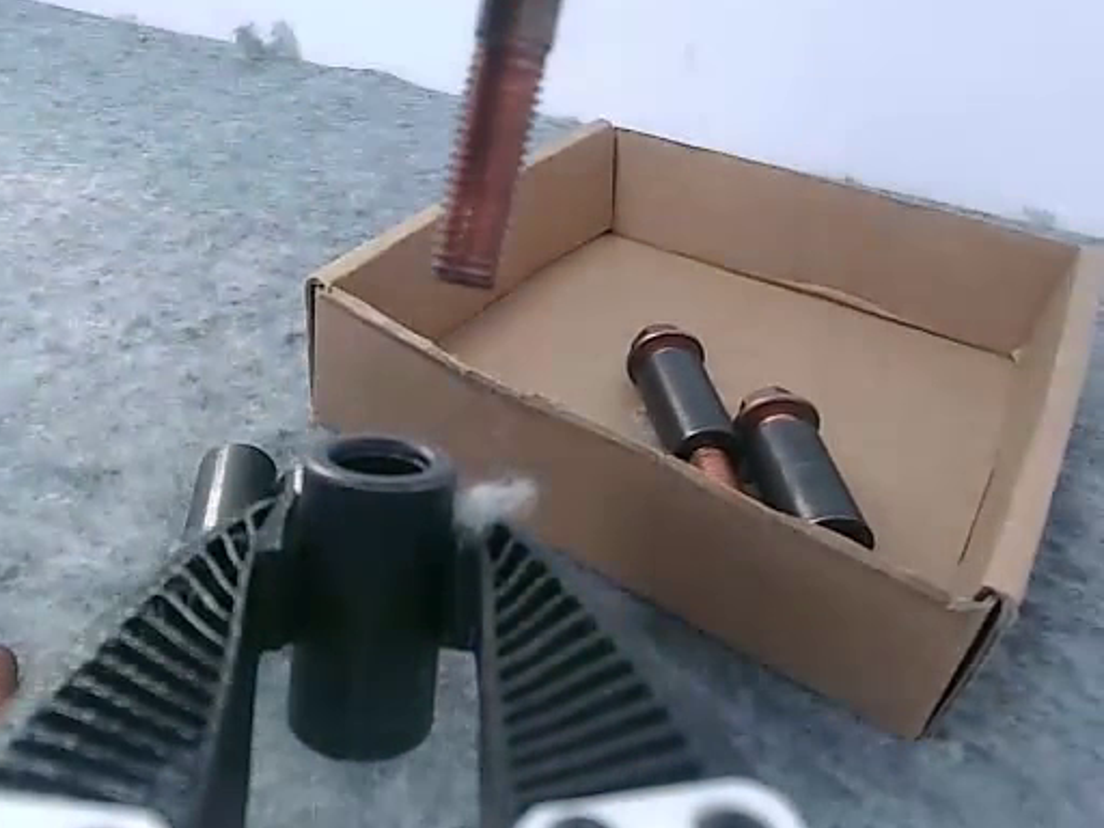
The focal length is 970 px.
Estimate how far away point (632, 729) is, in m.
0.082
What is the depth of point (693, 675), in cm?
18.7
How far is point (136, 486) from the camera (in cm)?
22.5
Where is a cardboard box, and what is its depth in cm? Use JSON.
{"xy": [934, 328], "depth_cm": 29.1}
